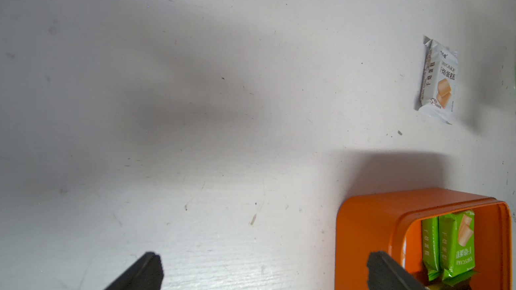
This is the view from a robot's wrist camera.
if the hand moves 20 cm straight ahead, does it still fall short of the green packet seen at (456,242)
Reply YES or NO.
NO.
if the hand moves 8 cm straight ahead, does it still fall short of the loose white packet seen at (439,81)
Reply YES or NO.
YES.
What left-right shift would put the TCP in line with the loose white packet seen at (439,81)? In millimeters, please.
Right 200 mm.
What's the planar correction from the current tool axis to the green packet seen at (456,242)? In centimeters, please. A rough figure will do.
Right 20 cm and down 11 cm.
